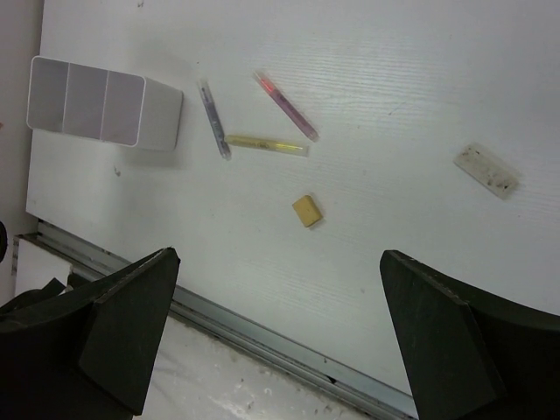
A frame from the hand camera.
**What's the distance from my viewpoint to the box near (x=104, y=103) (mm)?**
447 mm

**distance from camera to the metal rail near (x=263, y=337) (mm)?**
457 mm

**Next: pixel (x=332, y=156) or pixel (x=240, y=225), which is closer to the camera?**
pixel (x=332, y=156)

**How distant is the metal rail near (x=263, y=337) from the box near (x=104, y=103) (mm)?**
372 mm

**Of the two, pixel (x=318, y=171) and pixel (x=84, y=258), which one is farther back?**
pixel (x=84, y=258)

